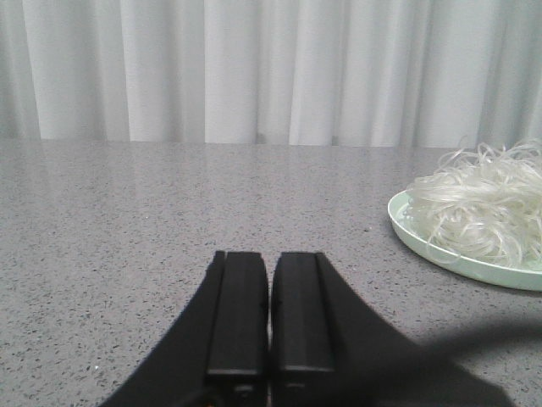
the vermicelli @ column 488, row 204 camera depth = 31.6 centimetres
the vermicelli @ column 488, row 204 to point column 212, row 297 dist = 28.7 centimetres
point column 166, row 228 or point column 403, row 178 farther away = point column 403, row 178
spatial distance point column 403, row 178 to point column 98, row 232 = 37.4 centimetres
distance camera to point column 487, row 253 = 29.9 centimetres
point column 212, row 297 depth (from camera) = 9.0 centimetres
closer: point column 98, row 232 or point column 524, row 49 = point column 98, row 232
